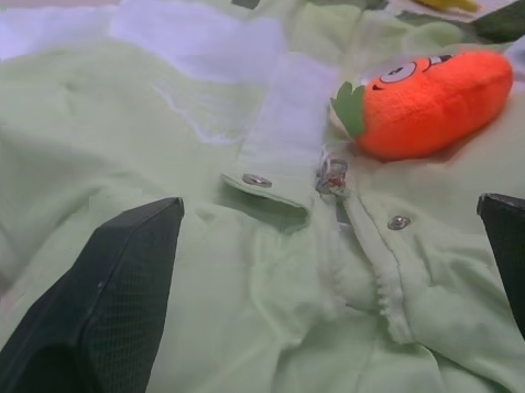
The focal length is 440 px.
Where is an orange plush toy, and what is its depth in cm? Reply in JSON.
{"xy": [428, 104], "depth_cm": 21.1}
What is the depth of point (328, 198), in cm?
19.9
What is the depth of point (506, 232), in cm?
9.1
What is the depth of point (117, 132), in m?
0.191
